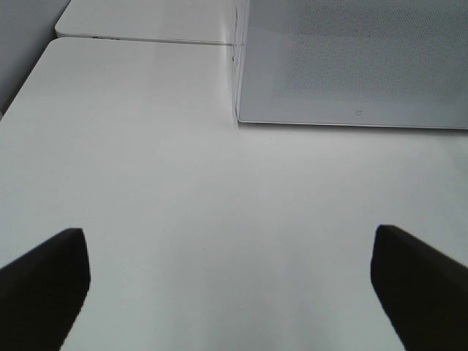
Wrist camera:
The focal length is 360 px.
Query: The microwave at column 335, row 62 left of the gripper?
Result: No.
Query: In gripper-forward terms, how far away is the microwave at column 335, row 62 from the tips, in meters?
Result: 0.369 meters.
